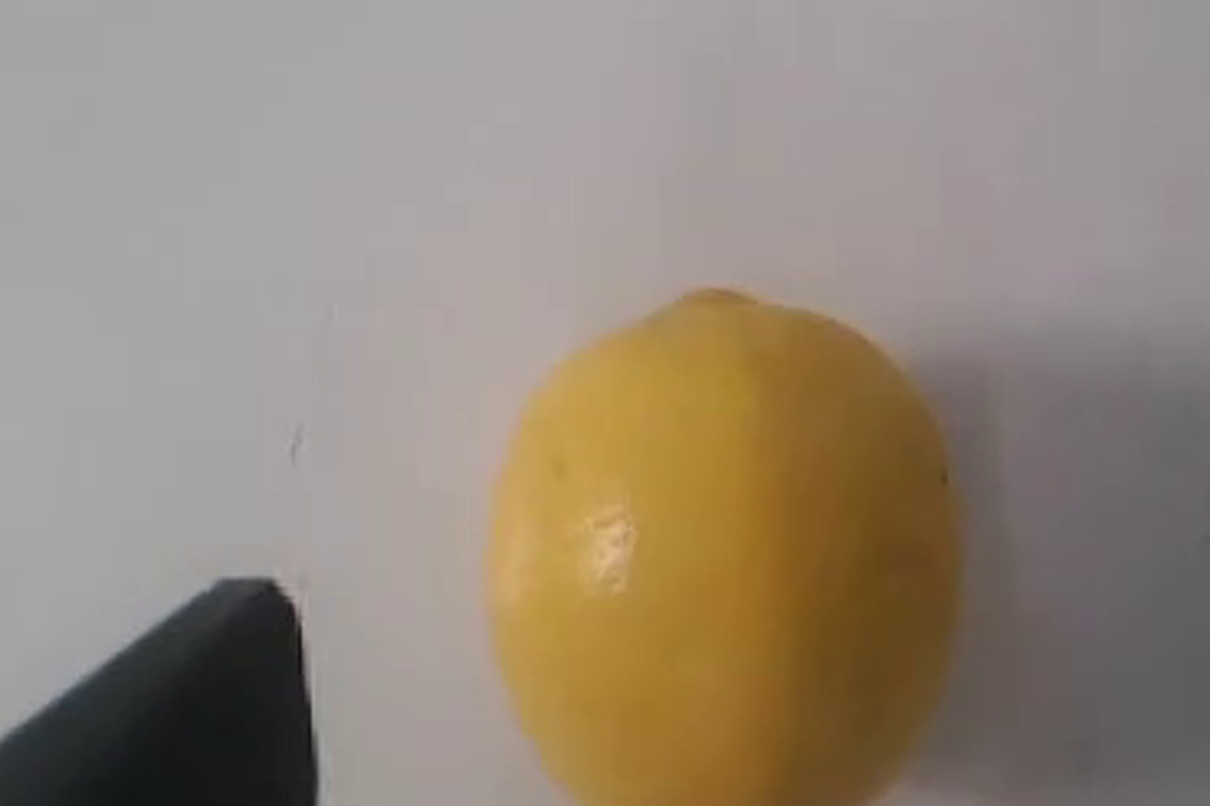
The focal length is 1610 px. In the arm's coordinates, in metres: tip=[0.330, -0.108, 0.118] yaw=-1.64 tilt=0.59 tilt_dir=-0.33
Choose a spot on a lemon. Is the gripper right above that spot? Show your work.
Lemon: at (723, 506)
Where the gripper would land: (706, 660)
Offset right in the image ≈ 0.002 m
Offset up in the image ≈ 0.016 m
Image right, in the arm's axes = (cos(yaw), sin(yaw)) = (cos(-1.64), sin(-1.64)) = (-0.069, -0.998)
Image up, in the arm's axes = (-sin(yaw), cos(yaw)) = (0.998, -0.069)
Move = offset right · image right + offset up · image up = 0.002 · (-0.069, -0.998) + 0.016 · (0.998, -0.069) = (0.016, -0.003) m
New position = tip + move = (0.330, -0.108) + (0.016, -0.003) = (0.346, -0.111) m
Length of the move = √(0.016² + (-0.003)²) = 0.016 m
Lined up (within 0.02 m)? 0.016 < 0.02, so yes
